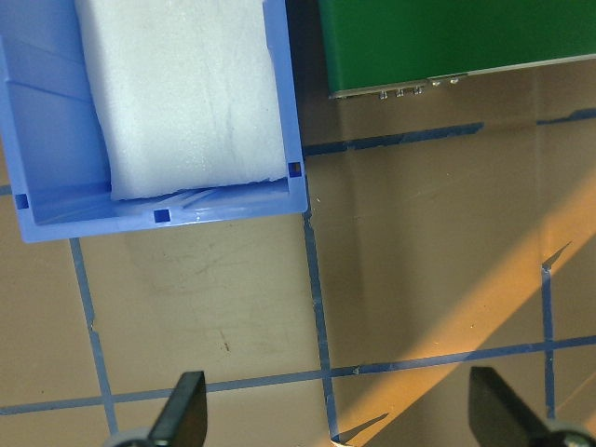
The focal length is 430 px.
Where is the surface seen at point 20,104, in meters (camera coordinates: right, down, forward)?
(-0.191, -0.082, 0.293)

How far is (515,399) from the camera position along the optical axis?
12.0 cm

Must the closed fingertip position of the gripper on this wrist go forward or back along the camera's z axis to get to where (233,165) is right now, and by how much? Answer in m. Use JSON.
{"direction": "forward", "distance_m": 0.231}

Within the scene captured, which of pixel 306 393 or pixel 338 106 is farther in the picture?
pixel 306 393

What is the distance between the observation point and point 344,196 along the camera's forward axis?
0.429 metres

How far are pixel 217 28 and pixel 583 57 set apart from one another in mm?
304

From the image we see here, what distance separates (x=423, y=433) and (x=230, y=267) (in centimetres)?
27.8

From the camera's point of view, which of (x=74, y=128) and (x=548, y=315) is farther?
(x=548, y=315)

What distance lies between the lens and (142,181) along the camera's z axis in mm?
391

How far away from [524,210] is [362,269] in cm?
17.3

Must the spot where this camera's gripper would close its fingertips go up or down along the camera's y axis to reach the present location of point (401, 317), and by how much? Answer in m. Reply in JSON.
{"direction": "down", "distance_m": 0.038}

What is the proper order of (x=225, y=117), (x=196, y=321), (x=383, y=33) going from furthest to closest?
(x=196, y=321), (x=225, y=117), (x=383, y=33)

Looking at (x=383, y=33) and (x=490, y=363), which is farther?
(x=490, y=363)

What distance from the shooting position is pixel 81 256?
0.436 metres

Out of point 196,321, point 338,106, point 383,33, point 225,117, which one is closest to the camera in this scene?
point 383,33

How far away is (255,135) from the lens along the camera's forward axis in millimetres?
388

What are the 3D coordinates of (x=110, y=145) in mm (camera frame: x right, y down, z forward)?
(-170, -71, 386)

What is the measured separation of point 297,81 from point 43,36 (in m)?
0.211

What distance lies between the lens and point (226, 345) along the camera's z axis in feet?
1.485

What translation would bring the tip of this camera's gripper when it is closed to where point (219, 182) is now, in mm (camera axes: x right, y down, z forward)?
(-86, -96, 233)

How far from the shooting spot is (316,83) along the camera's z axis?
1.346ft

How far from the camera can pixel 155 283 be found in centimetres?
44.1

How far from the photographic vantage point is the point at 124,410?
0.463 m

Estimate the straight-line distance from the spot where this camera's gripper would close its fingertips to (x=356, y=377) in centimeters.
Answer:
32.1

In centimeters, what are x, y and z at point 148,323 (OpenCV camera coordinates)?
(-15.8, 10.2, 44.8)

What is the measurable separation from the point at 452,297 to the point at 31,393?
0.457 meters

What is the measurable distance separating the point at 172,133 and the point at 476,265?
1.063 feet
